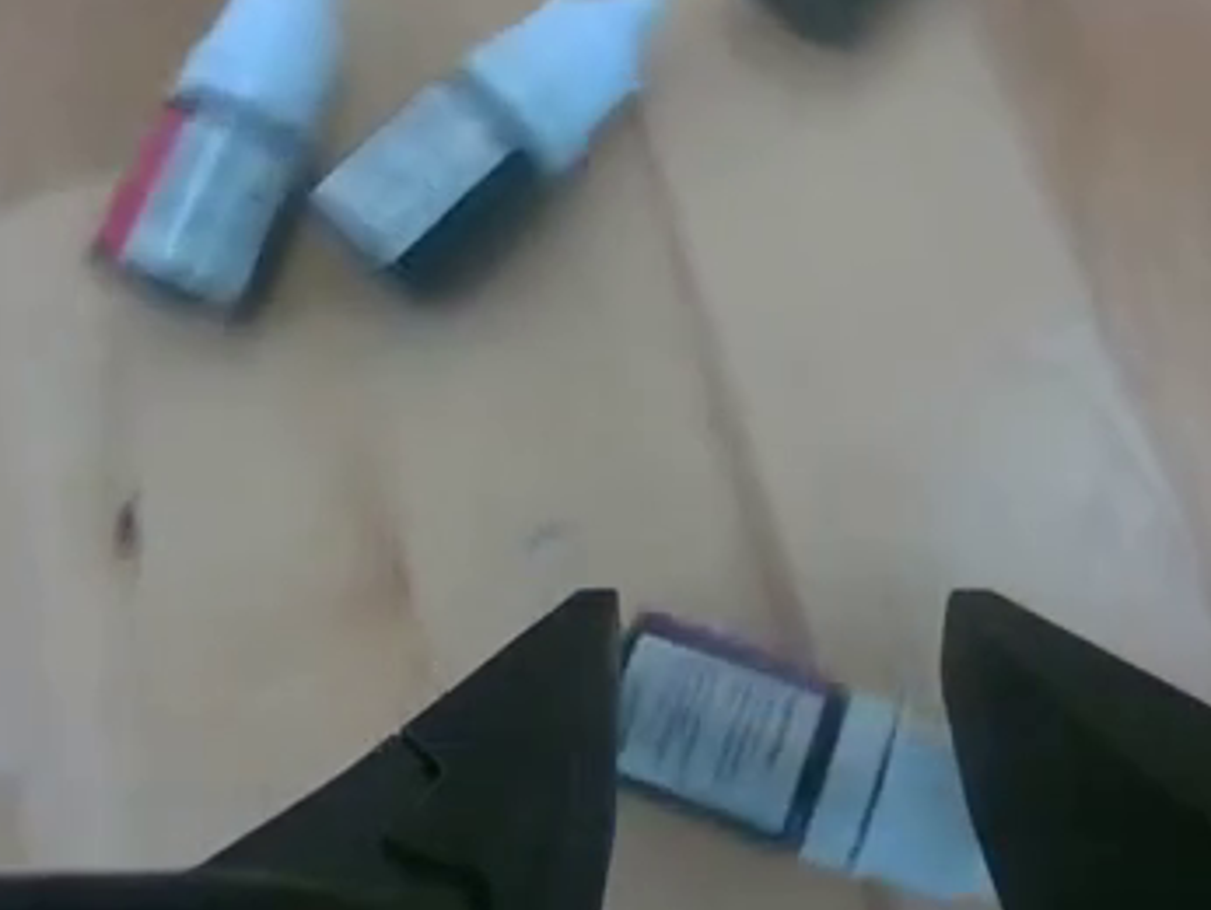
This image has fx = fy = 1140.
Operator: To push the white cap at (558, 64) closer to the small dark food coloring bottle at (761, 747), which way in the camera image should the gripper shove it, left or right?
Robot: right
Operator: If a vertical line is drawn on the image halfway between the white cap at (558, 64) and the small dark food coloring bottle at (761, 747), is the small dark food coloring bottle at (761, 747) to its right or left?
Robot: right
